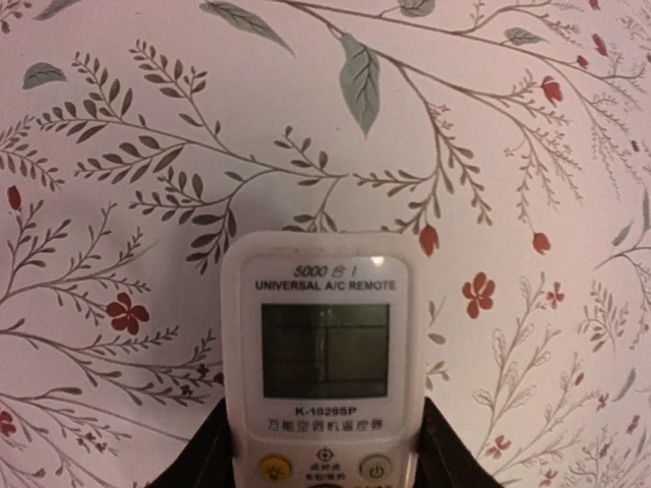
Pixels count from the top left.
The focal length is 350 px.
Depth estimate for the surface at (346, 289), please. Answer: 7.5 cm.
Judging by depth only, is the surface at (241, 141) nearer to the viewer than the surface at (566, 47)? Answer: Yes.
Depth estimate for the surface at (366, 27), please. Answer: 11.5 cm.
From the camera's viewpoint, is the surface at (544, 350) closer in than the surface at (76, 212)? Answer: No.
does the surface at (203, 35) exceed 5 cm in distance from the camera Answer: Yes.
